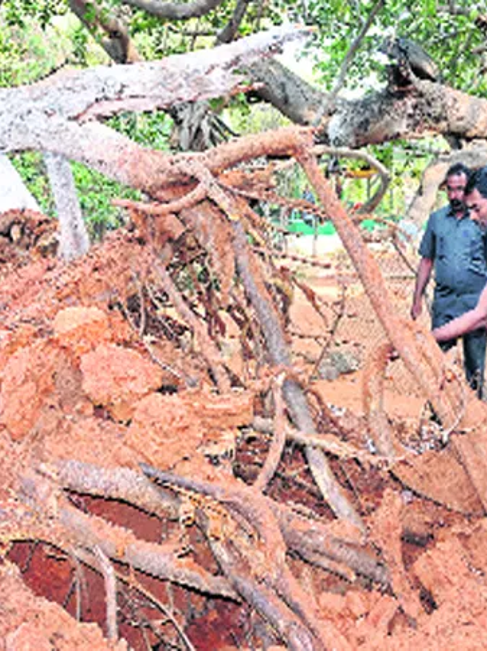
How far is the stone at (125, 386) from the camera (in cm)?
248.4
